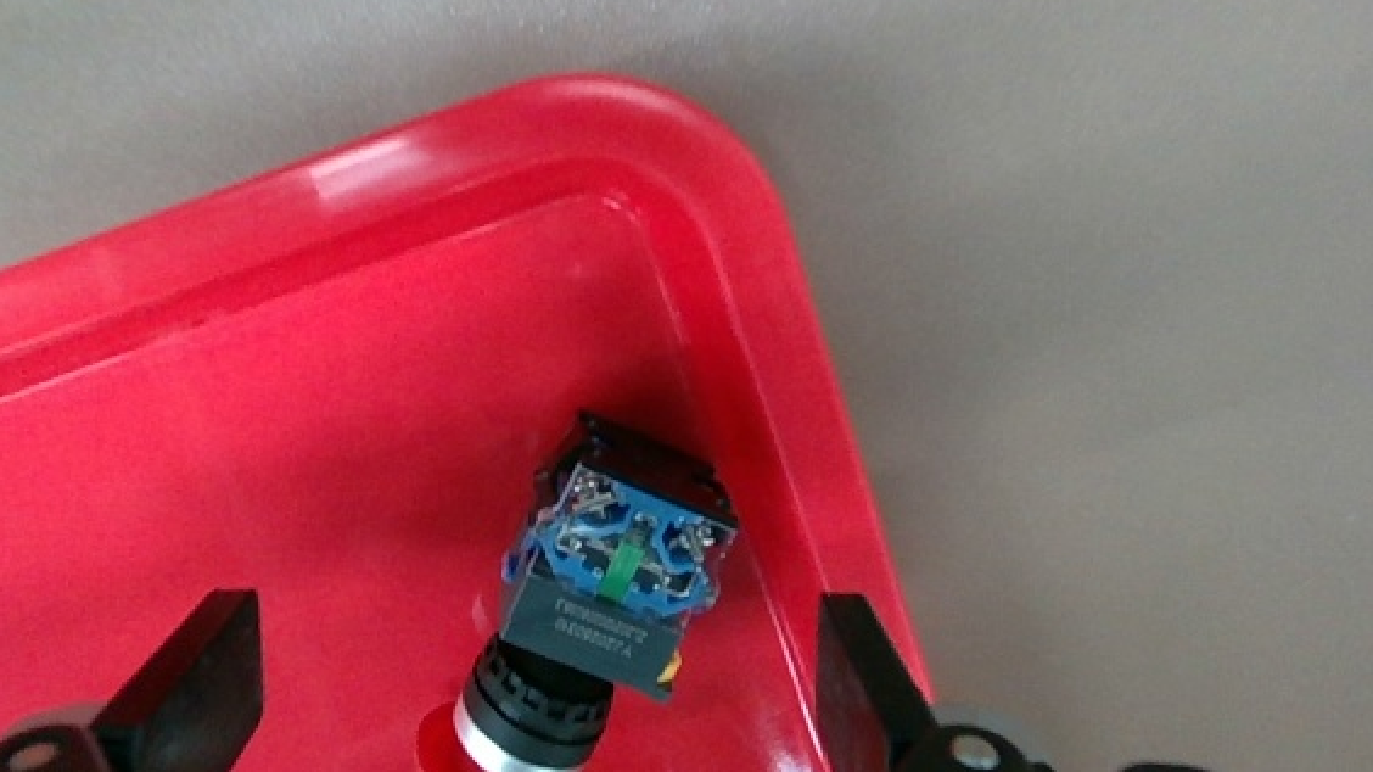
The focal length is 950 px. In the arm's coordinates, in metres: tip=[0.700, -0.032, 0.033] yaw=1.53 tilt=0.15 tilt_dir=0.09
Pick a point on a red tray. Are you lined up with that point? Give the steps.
Red tray: pixel (293, 386)
Going straight down, the gripper lands at: (544, 578)
Error right in the picture ~ -0.052 m
Error up in the picture ~ 0.029 m
Picture right, in the arm's axes = (cos(yaw), sin(yaw)) = (cos(1.53), sin(1.53)) = (0.041, 0.999)
Picture up, in the arm's axes = (-sin(yaw), cos(yaw)) = (-0.999, 0.041)
Move = error right * picture right + error up * picture up = -0.052 * (0.041, 0.999) + 0.029 * (-0.999, 0.041) = (-0.031, -0.051) m
Goal = tip + move = (0.700, -0.032) + (-0.031, -0.051) = (0.669, -0.083) m
Distance to move = sqrt((-0.031)**2 + (-0.051)**2) = 0.060 m
Lined up (within 0.02 m)? 0.060 >= 0.02, so no
